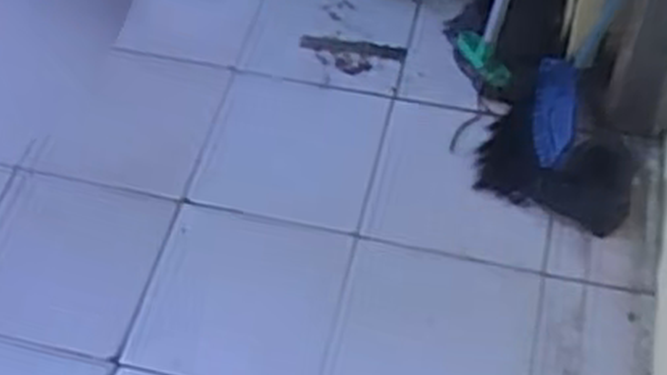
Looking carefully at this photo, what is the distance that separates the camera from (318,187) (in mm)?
1594

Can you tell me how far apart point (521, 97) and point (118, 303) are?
78.1 cm

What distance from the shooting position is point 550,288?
4.920 feet

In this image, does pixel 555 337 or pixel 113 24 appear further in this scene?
pixel 113 24

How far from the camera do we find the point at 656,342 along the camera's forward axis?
1.447 metres

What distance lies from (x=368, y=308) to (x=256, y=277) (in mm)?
194

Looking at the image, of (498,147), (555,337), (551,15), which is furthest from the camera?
(551,15)

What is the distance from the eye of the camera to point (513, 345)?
1447 mm

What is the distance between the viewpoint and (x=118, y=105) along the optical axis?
176.7cm

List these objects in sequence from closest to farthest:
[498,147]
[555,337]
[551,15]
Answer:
1. [555,337]
2. [498,147]
3. [551,15]

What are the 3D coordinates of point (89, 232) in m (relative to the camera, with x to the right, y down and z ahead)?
(-0.415, 0.077, 1.647)

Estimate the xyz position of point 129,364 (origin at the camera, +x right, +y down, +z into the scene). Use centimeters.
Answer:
(-30.1, 26.1, 143.5)

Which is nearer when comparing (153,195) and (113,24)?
(153,195)

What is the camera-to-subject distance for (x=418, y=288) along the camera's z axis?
58.83 inches

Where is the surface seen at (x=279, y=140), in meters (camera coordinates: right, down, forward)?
(-0.093, -0.081, 1.672)

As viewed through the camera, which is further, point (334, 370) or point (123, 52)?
point (123, 52)

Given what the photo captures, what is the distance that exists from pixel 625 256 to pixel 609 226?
5.6cm

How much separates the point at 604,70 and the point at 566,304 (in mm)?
431

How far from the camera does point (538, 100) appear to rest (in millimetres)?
1706

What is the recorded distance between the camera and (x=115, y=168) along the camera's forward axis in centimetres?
162.7

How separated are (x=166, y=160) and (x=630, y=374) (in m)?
0.819

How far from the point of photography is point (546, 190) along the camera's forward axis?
1.571 m

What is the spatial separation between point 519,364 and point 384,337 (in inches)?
7.96
